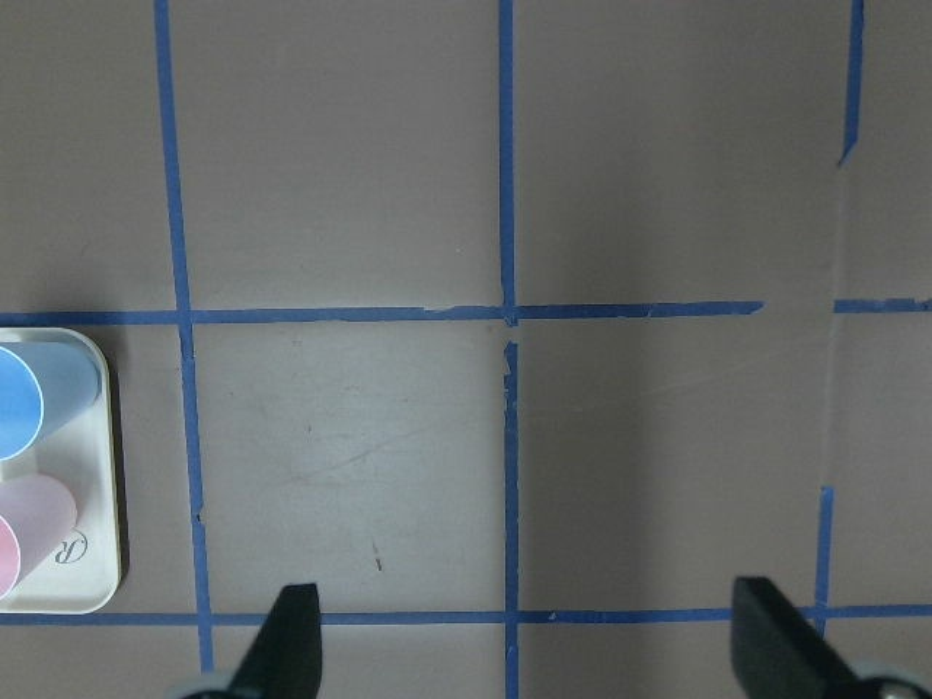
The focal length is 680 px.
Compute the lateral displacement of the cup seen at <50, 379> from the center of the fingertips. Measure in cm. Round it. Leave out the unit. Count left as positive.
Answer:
29
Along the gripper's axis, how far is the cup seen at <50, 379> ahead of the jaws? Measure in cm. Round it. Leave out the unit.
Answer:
28
